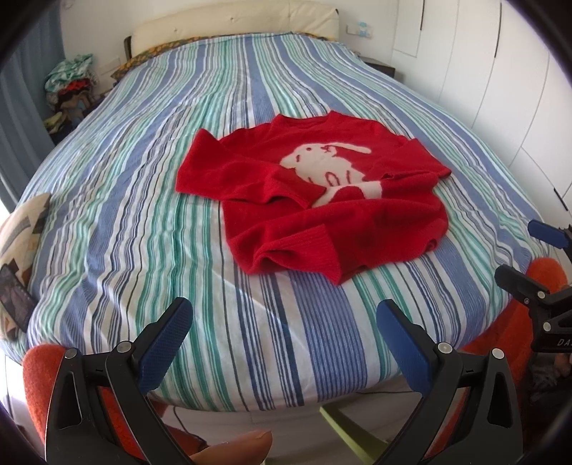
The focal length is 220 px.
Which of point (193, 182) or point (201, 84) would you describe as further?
point (201, 84)

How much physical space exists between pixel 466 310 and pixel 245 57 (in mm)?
1594

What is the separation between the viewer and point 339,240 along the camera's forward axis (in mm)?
291

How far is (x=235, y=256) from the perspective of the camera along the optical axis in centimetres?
28.1

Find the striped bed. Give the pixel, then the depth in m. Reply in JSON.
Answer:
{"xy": [143, 221], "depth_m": 0.320}

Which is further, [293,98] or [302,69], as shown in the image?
[302,69]

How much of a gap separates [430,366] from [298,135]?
0.501 metres

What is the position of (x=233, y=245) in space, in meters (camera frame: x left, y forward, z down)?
(0.065, 0.289, 0.010)

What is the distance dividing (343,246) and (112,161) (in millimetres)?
606

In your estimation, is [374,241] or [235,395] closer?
[235,395]

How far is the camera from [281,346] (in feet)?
0.747

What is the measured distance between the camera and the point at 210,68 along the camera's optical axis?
1007 millimetres

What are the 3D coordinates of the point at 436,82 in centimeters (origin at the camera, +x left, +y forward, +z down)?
(-125.6, 114.6, -127.1)

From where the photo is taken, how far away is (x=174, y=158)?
41.6cm

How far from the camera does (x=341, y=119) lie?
1.660 ft

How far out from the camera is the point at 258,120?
0.518 metres

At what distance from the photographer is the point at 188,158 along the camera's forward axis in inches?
15.47

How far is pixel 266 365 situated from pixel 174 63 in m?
1.713
